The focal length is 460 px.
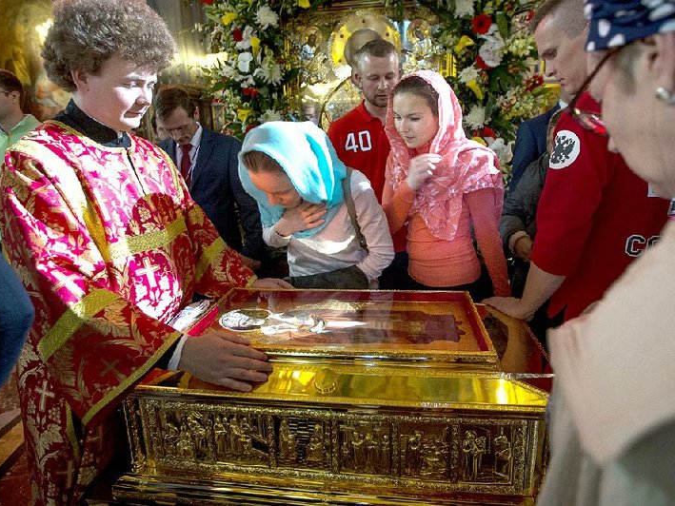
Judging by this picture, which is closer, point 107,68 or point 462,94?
point 107,68

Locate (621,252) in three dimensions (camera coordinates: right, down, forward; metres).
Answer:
(1.04, 0.00, 1.71)

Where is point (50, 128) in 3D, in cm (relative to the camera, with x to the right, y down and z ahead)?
(-108, -47, 169)

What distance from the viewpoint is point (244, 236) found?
12.2 feet

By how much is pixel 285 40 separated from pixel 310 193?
2.99 meters

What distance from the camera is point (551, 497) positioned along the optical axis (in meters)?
0.75

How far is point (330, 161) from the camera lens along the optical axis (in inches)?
82.4

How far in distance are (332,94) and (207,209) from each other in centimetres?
186

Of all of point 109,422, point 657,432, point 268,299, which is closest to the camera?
point 657,432

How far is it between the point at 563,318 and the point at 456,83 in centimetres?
271

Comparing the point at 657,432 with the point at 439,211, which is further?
the point at 439,211

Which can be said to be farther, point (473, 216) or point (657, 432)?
point (473, 216)

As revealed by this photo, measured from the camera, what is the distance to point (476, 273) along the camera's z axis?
226 cm

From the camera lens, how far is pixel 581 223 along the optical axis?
1612 mm

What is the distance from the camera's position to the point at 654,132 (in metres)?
0.61

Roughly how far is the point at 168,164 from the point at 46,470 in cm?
133

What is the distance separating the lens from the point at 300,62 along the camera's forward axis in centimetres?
448

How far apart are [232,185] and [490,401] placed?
279 cm

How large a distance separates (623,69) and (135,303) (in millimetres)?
1628

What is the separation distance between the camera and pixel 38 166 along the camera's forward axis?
151 centimetres

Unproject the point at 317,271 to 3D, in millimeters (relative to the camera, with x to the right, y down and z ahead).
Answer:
(-99, 91, 2244)

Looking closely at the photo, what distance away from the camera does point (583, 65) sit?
1.65 metres

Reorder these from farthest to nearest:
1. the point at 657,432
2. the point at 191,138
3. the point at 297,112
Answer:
the point at 297,112 → the point at 191,138 → the point at 657,432
